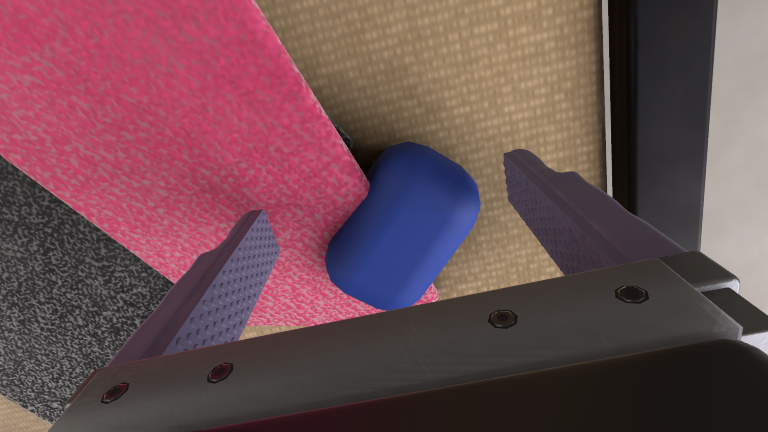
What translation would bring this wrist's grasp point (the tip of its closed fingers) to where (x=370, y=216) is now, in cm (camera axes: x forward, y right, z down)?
(0.6, -0.7, 0.5)

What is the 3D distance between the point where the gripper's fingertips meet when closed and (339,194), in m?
0.024

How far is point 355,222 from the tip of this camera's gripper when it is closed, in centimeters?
2.1

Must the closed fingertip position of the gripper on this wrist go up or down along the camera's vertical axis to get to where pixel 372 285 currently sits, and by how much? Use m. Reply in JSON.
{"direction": "down", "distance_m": 0.040}

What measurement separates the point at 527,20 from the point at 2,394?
42.5 centimetres

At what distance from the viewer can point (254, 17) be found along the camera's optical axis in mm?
139

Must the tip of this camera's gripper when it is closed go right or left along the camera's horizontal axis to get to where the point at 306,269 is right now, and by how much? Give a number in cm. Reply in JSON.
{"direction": "left", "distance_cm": 4.6}

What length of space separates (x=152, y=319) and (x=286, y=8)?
0.517 feet

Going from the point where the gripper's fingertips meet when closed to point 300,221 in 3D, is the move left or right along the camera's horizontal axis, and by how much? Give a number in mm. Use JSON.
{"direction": "left", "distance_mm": 44}

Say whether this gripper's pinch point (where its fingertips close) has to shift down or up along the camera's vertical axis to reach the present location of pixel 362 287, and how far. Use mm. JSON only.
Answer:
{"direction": "down", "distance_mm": 42}

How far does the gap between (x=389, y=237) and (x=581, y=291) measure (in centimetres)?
12.8

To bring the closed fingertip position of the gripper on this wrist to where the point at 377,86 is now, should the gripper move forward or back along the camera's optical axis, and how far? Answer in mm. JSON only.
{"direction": "forward", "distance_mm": 27}

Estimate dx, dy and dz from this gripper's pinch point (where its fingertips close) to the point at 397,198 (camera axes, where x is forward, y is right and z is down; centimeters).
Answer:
(0.0, 0.5, -0.3)

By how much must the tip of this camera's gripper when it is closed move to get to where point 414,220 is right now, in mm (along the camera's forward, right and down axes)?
(3, 13, 7)

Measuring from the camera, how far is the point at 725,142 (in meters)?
0.960

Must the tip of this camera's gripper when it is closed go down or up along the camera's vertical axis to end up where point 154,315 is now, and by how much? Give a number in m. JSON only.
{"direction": "down", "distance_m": 0.035}

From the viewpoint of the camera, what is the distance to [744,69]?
35.27 inches

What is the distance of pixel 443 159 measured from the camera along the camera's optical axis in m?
0.197

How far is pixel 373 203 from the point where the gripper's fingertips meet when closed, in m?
0.008

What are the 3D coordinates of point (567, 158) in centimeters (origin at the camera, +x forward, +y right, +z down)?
(22.7, 10.4, -3.2)
